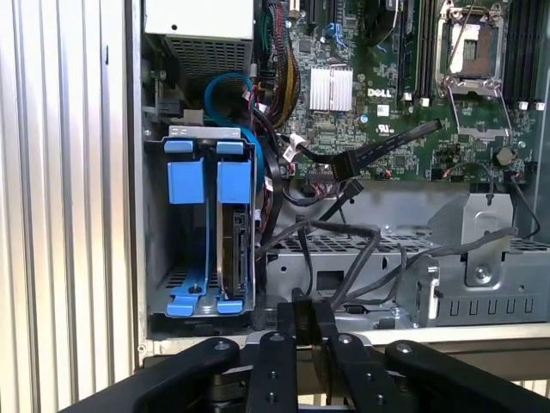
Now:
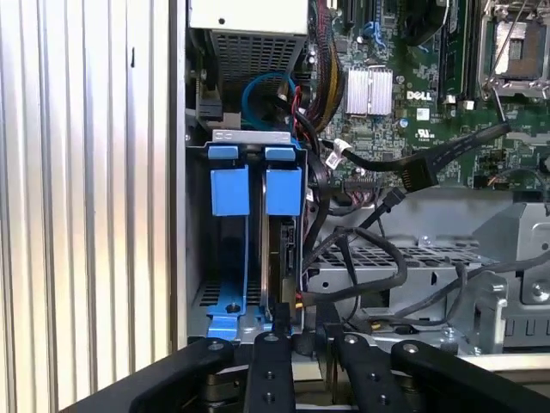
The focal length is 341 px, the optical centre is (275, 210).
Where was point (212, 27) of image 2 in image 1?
[166, 33]
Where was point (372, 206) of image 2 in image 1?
[335, 196]
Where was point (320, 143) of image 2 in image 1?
[279, 137]
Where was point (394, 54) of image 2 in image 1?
[355, 53]
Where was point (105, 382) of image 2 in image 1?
[85, 361]
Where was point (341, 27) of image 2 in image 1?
[305, 28]
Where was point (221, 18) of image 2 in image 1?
[173, 25]
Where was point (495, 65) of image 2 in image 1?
[450, 65]
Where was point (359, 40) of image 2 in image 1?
[322, 40]
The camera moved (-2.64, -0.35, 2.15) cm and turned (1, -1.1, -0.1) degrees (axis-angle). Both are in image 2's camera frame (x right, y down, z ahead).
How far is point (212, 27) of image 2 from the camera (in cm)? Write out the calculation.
Match in image 1: (166, 33)
Lens distortion: small
With the camera's turn undone = (166, 33) rotated by (-1, 1.1, 0.1) degrees = (174, 41)
Disparity in x = 174 - 212 = -38 px
Pixels from centre = 174 - 275 = -101 px
Depth = (focal length * move right - pixels from centre * move ahead) / disparity = (341 * (-2.64) - (-101) * 2.15) / (-38) = (-900.24 - (-217.15)) / (-38) = -683.09 / (-38) = 18.0 cm
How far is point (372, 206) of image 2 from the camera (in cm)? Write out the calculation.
Match in image 1: (335, 196)
Lens distortion: small
With the camera's turn undone = (335, 196) rotated by (-1, 1.1, 0.1) degrees = (342, 202)
Disparity in x = 342 - 372 = -30 px
Pixels from centre = 342 - 275 = 67 px
Depth = (focal length * move right - pixels from centre * move ahead) / disparity = (341 * (-2.64) - 67 * 2.15) / (-30) = (-900.24 - 144.05) / (-30) = -1044.29 / (-30) = 34.8 cm
